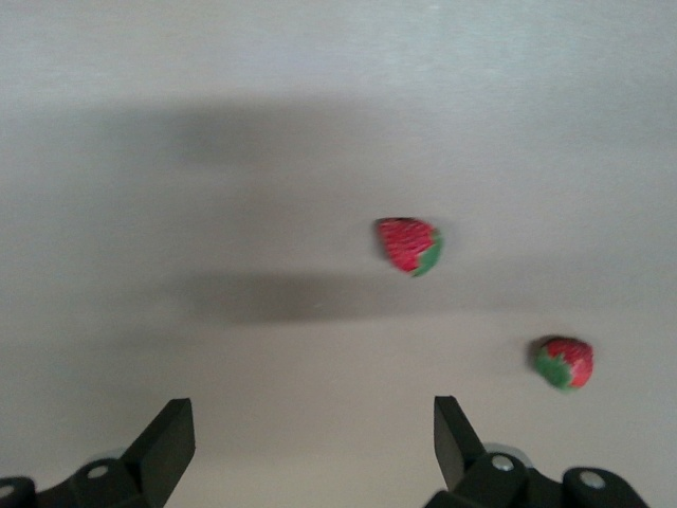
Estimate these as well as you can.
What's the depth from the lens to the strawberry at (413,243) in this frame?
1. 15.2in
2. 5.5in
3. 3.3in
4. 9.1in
4.
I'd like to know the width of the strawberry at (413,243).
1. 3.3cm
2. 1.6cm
1.
